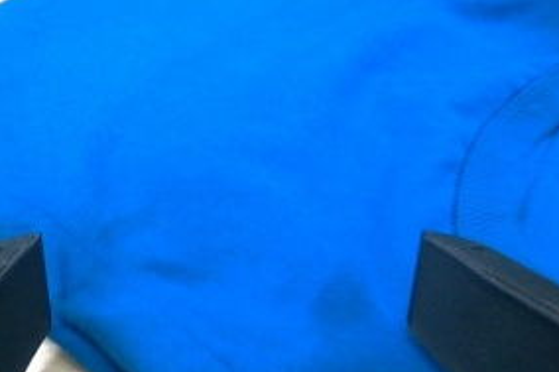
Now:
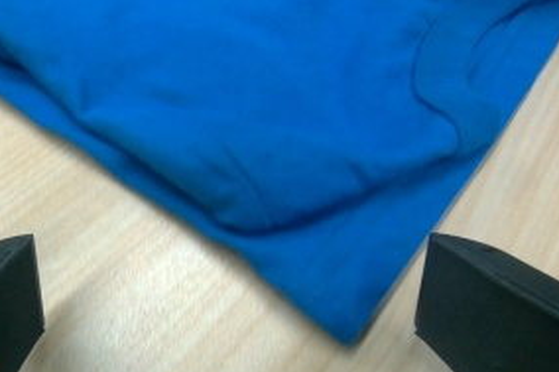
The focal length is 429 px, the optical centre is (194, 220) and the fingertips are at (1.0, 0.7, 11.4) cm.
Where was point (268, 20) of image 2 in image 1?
[280, 150]
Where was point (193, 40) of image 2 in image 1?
[194, 184]
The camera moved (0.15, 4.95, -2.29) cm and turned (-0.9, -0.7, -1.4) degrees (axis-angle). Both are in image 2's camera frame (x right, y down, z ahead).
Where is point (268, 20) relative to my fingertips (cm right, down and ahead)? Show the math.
In image 1: (280, 150)
Lens distortion: small
Without the rotation = (280, 150) rotated by (0.9, 0.7, 1.4) degrees = (287, 145)
Parallax in y = 145 − 20 = 125 px
Pixels from centre = 145 − 220 = -75 px
Depth = (focal length × move down − pixels from centre × move ahead) ÷ parallax = (429 × 4.95 − (-75) × (-2.29)) ÷ 125 = (2123.55 − 171.75) ÷ 125 = 1951.8 ÷ 125 = 15.6 cm
Right of the camera = (x − centre x) × depth ÷ focal length = (268 − 194) × 15.6 ÷ 429 = 2.7 cm
Down from the camera = (y − centre y) × depth ÷ focal length = (20 − 220) × 15.6 ÷ 429 = -7.3 cm
Offset = (right, down, depth) − fingertips = (2.7, -7.3, 15.6) − (1.0, 0.7, 11.4) = (1.7, -8.0, 4.2) cm
Between the fingers? no
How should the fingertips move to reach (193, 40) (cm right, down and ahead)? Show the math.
In image 1: (194, 184)
Lens distortion: small
Without the rotation = (194, 184) rotated by (0.9, 0.7, 1.4) degrees = (200, 177)
Parallax in y = 177 − 40 = 137 px
Pixels from centre = 177 − 220 = -43 px
Depth = (focal length × move down − pixels from centre × move ahead) ÷ parallax = (429 × 4.95 − (-43) × (-2.29)) ÷ 137 = (2123.55 − 98.47) ÷ 137 = 2025.08 ÷ 137 = 14.8 cm
Right of the camera = (x − centre x) × depth ÷ focal length = (193 − 194) × 14.8 ÷ 429 = 0.0 cm
Down from the camera = (y − centre y) × depth ÷ focal length = (40 − 220) × 14.8 ÷ 429 = -6.2 cm
Offset = (right, down, depth) − fingertips = (0.0, -6.2, 14.8) − (1.0, 0.7, 11.4) = (-1.0, -6.9, 3.4) cm
Between the fingers? no
